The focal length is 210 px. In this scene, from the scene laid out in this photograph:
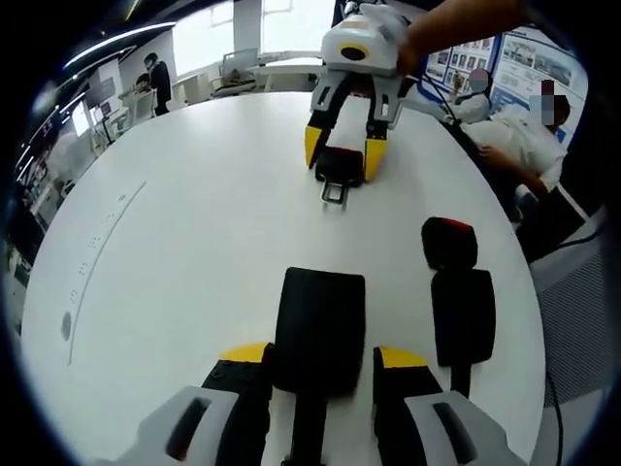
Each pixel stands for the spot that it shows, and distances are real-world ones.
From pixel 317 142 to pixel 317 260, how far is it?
0.449 ft

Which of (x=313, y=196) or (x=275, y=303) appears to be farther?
(x=313, y=196)

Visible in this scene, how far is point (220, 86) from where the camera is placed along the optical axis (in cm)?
156.7

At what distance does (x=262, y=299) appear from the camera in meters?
0.143

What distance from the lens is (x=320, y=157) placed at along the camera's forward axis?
20.7 centimetres

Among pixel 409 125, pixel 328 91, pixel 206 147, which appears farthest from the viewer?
pixel 409 125

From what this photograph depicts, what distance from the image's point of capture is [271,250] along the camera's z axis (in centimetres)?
16.6

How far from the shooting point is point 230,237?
17.2cm

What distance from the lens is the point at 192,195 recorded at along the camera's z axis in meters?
0.203

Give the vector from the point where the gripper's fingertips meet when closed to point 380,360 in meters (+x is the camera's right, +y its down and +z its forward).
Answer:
(0.029, 0.000, -0.021)

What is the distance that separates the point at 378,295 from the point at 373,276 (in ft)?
0.055

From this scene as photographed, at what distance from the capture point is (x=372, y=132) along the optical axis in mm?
185

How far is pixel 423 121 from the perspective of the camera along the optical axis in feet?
1.307

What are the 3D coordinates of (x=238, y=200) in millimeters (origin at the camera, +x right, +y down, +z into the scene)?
(-86, -52, 199)

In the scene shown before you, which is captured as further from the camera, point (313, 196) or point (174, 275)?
point (313, 196)

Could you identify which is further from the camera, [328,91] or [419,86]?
[419,86]

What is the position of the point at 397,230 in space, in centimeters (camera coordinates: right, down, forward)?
(7.4, -1.9, 18.6)

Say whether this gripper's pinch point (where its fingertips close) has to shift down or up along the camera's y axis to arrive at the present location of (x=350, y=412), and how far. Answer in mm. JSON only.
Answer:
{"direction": "down", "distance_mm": 46}

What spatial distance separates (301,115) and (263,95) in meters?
0.238

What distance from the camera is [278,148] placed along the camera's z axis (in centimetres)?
26.1

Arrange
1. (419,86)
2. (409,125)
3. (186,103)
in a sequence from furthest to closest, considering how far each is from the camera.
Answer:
1. (186,103)
2. (419,86)
3. (409,125)

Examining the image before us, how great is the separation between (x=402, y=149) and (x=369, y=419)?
0.344 metres

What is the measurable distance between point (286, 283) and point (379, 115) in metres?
0.192

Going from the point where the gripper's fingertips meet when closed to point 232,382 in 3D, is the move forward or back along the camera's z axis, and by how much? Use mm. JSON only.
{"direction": "back", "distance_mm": 53}

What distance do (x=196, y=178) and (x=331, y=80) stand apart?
0.680ft

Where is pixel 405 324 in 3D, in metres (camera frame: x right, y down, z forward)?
(0.064, 0.056, 0.137)

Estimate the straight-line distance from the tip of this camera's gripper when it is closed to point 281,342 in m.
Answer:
0.030
